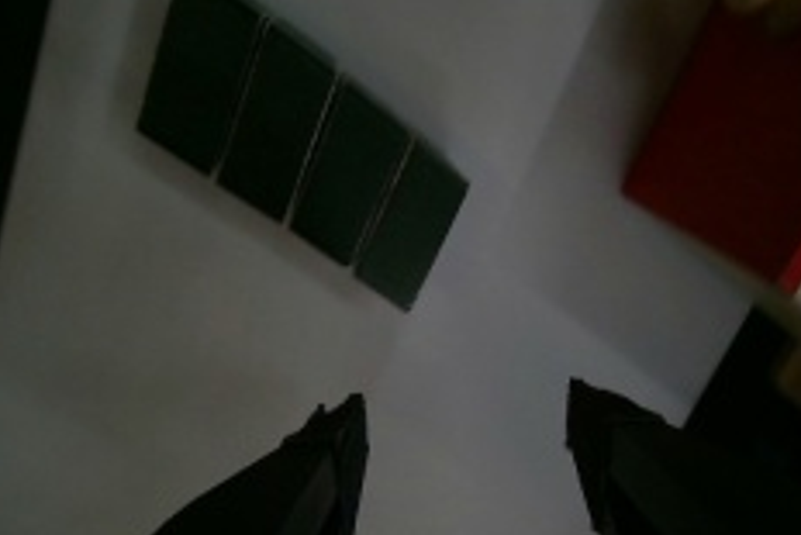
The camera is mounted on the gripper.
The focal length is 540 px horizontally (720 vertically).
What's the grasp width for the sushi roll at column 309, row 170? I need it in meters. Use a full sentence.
The sushi roll at column 309, row 170 is roughly 0.025 m across.
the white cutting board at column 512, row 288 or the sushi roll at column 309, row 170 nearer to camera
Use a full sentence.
Of the white cutting board at column 512, row 288 and the sushi roll at column 309, row 170, the one in front from the camera's view is the sushi roll.
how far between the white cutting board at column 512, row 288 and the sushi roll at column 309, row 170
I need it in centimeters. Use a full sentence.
The actual distance between the white cutting board at column 512, row 288 and the sushi roll at column 309, row 170 is close to 9.2 cm.
